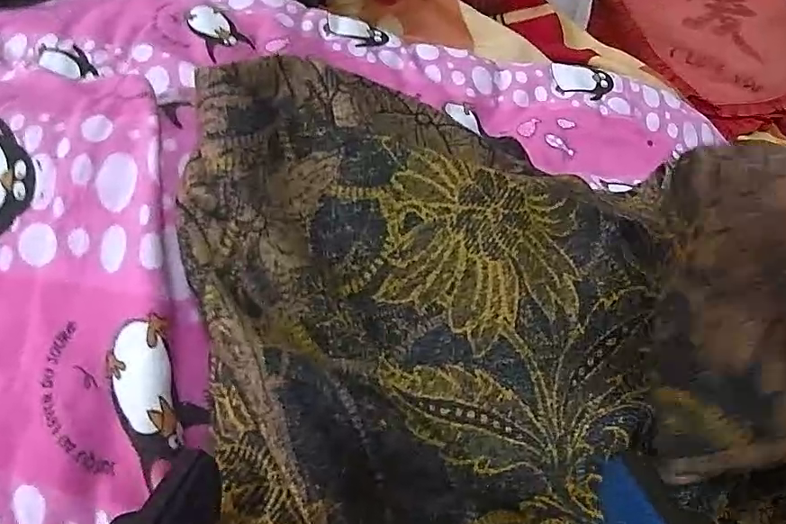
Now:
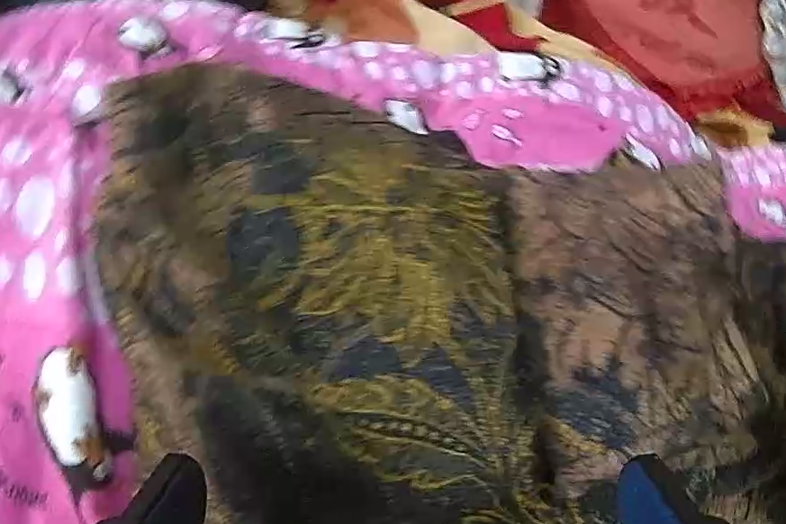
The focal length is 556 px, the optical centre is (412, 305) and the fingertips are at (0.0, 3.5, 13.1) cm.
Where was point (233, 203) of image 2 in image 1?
[320, 191]
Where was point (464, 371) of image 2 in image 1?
[528, 364]
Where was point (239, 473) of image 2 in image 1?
[317, 447]
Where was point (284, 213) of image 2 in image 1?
[367, 205]
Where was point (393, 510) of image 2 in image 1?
[458, 490]
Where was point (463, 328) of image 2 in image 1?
[528, 323]
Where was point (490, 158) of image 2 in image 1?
[546, 165]
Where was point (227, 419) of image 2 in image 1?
[307, 396]
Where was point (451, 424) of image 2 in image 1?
[512, 414]
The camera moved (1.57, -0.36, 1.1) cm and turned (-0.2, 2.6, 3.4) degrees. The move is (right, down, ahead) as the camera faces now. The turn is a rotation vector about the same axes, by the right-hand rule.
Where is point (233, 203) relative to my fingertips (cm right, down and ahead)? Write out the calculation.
In image 1: (320, 191)
Lens distortion: too large to triangulate
Depth by eye: about 17.0 cm
Right of the camera: about -5.7 cm
Down from the camera: about -3.3 cm
From the fingertips = (right, down, depth) - fingertips = (-5.7, -3.3, 17.0) - (0.0, 3.5, 13.1) = (-5.7, -6.8, 3.9) cm
Is that point where the fingertips would close? no
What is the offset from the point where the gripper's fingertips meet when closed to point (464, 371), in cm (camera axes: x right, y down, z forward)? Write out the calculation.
In image 1: (528, 364)
Lens distortion: small
With the camera's turn undone = (528, 364) rotated by (0.2, -2.6, -3.4) degrees = (505, 355)
Shift in x = 505 - 464 = 41 px
Pixels from centre = 505 - 412 = 93 px
Depth = (focal length * move right - pixels from centre * move ahead) / shift = (556 * 1.57 - 93 * 1.1) / 41 = (872.92 - 102.3) / 41 = 770.62 / 41 = 18.8 cm
Right of the camera = (x - centre x) * depth / focal length = (464 - 412) * 18.8 / 556 = 1.8 cm
Down from the camera = (y - centre y) * depth / focal length = (371 - 305) * 18.8 / 556 = 2.2 cm
From the fingertips = (right, down, depth) - fingertips = (1.8, 2.2, 18.8) - (0.0, 3.5, 13.1) = (1.8, -1.3, 5.7) cm
Is that point where the fingertips would close? no
